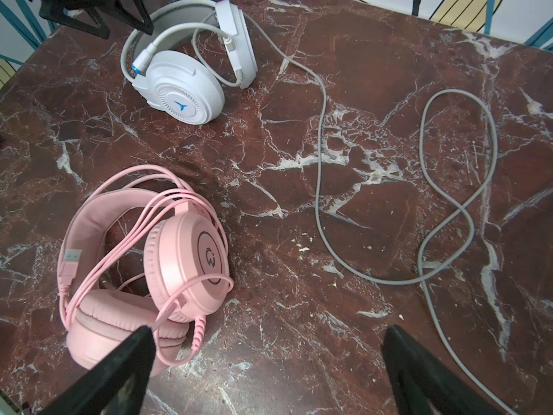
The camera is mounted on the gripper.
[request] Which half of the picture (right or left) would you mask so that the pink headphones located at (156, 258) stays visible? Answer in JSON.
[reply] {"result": "right"}
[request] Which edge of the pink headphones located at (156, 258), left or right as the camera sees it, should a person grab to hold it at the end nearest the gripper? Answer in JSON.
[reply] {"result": "right"}
